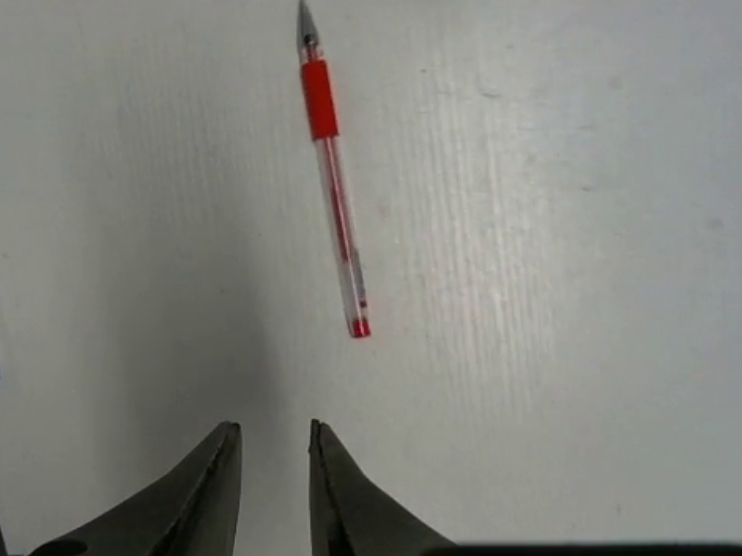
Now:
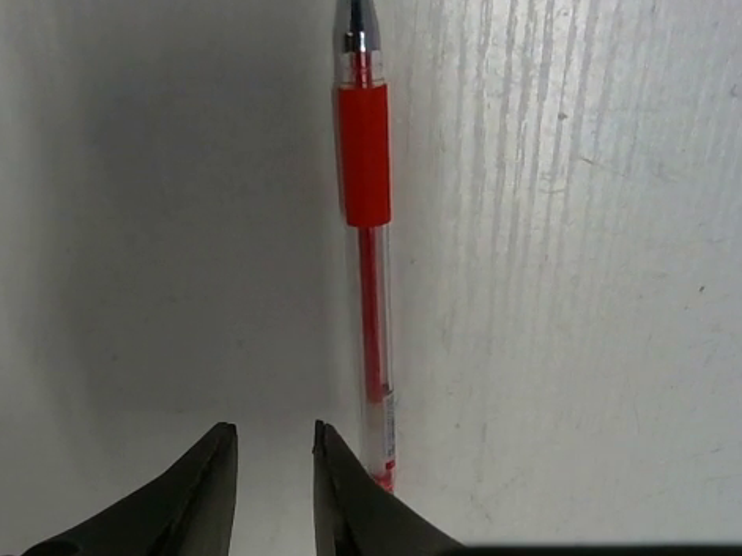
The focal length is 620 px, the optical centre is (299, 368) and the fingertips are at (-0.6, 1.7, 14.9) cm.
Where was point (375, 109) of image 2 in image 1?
[321, 71]
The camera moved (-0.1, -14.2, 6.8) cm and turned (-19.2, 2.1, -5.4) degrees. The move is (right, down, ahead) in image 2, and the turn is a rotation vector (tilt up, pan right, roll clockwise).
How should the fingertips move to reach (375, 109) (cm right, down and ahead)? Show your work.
In image 1: (321, 71)
Lens distortion: small
With the camera's turn undone = (321, 71) rotated by (19.2, -2.1, 5.4) degrees = (348, -243)
Shift in y = -243 - 109 = -352 px
Pixels from centre = -243 - 368 = -611 px
Depth = (focal length * move down - pixels from centre * move ahead) / shift = (620 * (-14.2) - (-611) * 6.8) / (-352) = (-8804 - (-4154.8)) / (-352) = -4649.2 / (-352) = 13.2 cm
Right of the camera = (x - centre x) * depth / focal length = (375 - 299) * 13.2 / 620 = 1.6 cm
Down from the camera = (y - centre y) * depth / focal length = (109 - 368) * 13.2 / 620 = -5.5 cm
Offset = (right, down, depth) - fingertips = (1.6, -5.5, 13.2) - (-0.6, 1.7, 14.9) = (2.2, -7.2, -1.7) cm
Between the fingers? no
